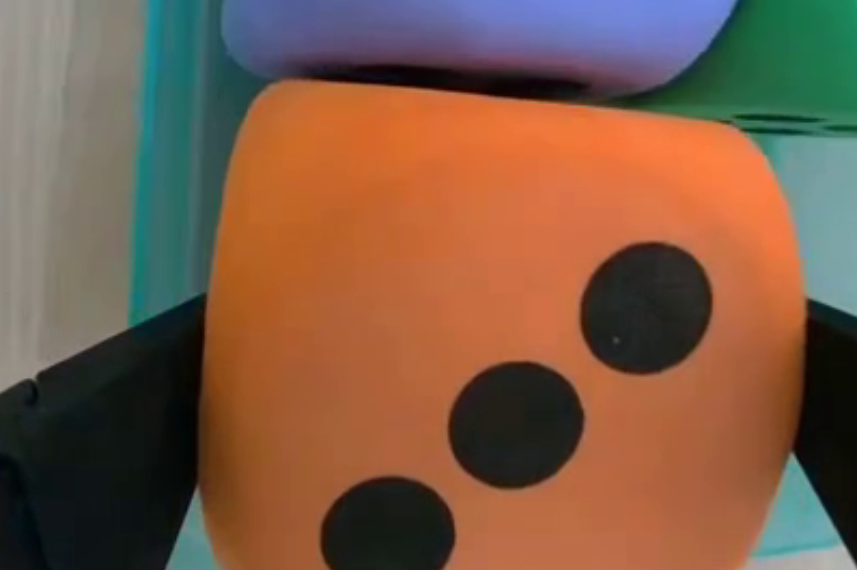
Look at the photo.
<question>depth from camera for the orange die at x=504, y=345
A: 13 centimeters B: 8 centimeters</question>
<answer>B</answer>
